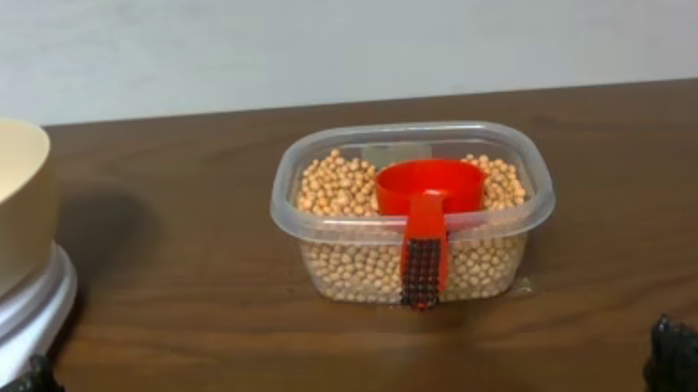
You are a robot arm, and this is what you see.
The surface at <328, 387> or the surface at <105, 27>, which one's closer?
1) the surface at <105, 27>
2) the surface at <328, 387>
2)
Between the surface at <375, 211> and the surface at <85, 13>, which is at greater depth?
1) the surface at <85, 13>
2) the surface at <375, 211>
1)
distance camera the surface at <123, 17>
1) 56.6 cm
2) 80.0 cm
1)
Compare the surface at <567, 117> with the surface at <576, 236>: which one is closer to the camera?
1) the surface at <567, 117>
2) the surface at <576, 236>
2)
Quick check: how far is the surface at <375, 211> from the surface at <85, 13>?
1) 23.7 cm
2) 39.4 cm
2)
